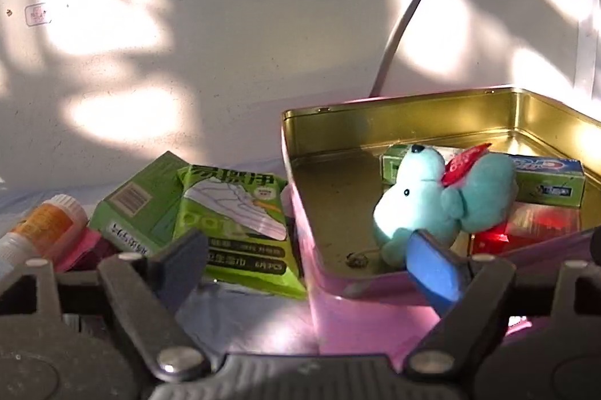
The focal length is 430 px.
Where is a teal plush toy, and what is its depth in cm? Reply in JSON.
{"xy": [469, 194], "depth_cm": 25.7}
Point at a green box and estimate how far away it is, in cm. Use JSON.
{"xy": [136, 217], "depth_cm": 26.7}
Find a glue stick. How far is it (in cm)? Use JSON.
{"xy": [53, 224], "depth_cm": 29.8}
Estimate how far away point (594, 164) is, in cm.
36.1
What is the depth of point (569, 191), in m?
0.319
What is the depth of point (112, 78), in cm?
44.4
